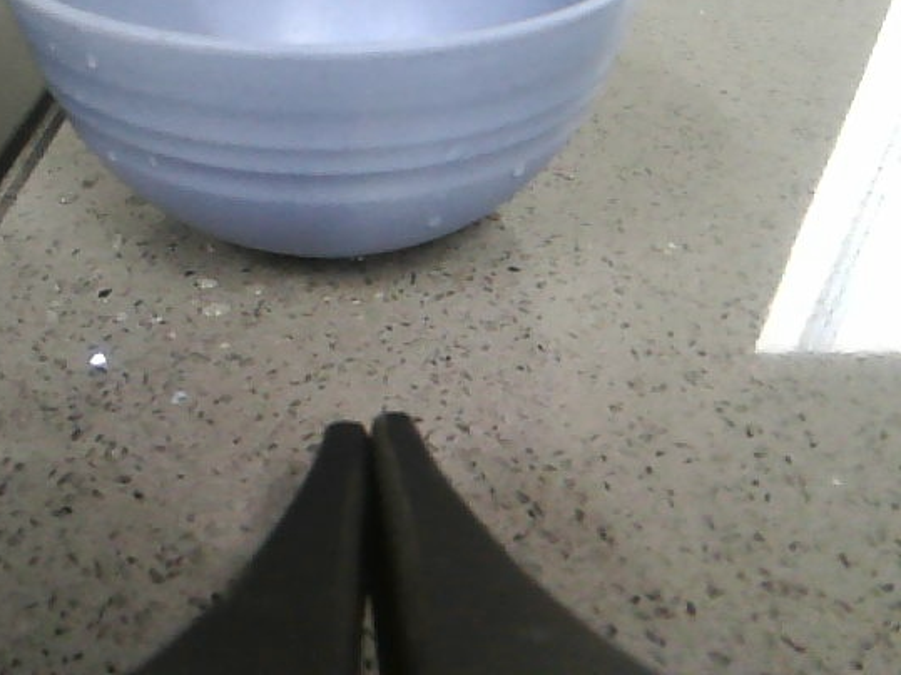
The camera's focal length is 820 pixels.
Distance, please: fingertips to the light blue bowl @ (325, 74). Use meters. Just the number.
0.067
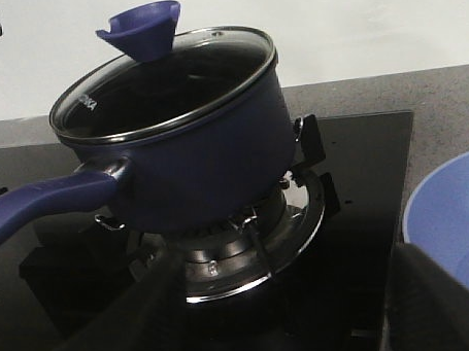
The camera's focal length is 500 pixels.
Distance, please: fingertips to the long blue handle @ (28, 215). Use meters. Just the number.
0.190
